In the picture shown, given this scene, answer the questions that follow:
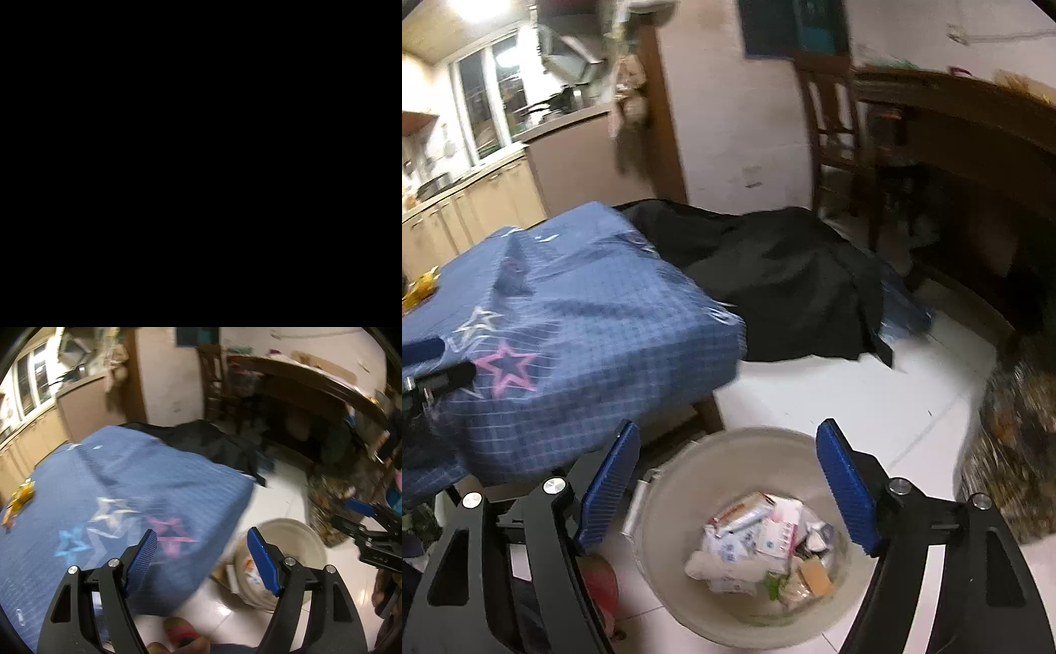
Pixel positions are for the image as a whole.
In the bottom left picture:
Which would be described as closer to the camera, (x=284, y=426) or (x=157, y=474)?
(x=157, y=474)

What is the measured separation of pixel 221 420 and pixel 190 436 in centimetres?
90.3

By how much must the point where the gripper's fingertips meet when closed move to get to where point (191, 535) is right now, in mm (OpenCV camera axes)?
(-15, 28, 93)

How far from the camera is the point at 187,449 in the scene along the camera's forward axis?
860mm

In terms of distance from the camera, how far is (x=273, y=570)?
0.223 ft

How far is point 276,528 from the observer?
414 mm

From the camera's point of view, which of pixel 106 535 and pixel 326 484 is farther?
pixel 326 484

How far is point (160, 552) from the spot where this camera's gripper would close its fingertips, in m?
0.080

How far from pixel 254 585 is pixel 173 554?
35.9 centimetres

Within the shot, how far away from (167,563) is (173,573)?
16mm

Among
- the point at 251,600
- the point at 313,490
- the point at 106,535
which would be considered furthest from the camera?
the point at 313,490

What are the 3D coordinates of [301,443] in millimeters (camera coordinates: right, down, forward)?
(780, -391, 983)

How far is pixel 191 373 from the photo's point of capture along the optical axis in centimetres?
106.7

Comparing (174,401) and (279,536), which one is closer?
(279,536)

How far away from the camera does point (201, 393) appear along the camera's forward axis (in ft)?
4.256

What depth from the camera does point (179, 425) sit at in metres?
1.168

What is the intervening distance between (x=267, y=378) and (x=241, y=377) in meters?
0.890

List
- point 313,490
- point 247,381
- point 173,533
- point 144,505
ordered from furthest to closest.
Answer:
point 247,381 → point 313,490 → point 144,505 → point 173,533

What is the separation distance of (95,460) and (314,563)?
2.265ft

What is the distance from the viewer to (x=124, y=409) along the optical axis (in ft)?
3.393

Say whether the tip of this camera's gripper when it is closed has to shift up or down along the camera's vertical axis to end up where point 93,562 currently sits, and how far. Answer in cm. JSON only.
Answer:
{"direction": "down", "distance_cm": 4.7}

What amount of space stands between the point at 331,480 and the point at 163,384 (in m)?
1.311

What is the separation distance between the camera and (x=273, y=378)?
1.879 ft

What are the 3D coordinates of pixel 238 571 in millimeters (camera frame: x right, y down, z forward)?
(82, 175, 304)

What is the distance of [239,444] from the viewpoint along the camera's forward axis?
3.011 feet

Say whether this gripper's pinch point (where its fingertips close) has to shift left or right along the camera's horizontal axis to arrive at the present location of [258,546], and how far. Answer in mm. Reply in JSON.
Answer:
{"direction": "right", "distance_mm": 38}

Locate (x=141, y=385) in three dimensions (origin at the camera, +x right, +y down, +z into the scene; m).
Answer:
(-0.411, -0.738, 0.796)
